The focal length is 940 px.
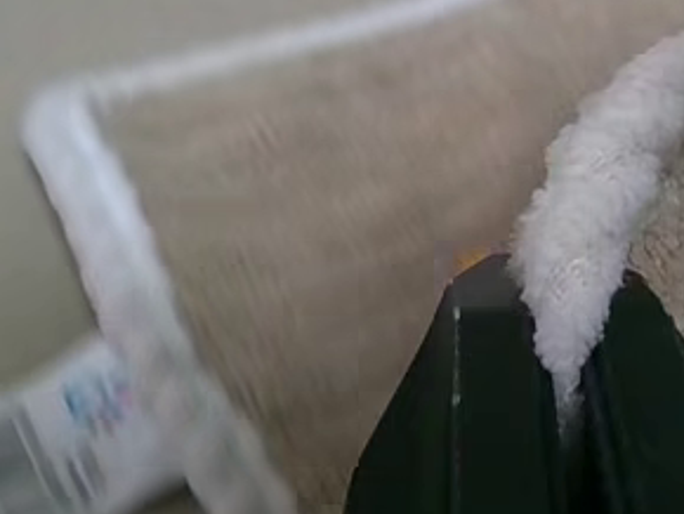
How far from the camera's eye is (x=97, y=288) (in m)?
0.159

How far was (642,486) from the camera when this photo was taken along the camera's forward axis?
6.1 cm

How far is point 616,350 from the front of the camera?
0.227 feet

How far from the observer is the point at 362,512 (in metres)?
0.064

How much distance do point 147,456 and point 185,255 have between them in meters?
0.036

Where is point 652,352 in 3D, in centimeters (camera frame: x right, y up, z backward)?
(2.4, -0.7, -6.9)

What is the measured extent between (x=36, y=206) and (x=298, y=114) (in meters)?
0.054

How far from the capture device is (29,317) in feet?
0.518

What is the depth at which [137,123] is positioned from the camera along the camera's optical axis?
183 mm

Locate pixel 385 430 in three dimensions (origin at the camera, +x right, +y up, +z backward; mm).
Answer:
(3, -13, -68)

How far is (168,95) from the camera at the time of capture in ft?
0.622

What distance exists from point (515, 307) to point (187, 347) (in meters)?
0.088

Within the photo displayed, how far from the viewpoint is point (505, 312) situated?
7.3 centimetres

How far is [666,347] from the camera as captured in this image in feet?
0.227

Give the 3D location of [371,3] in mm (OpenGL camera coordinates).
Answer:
(8, 64, -232)
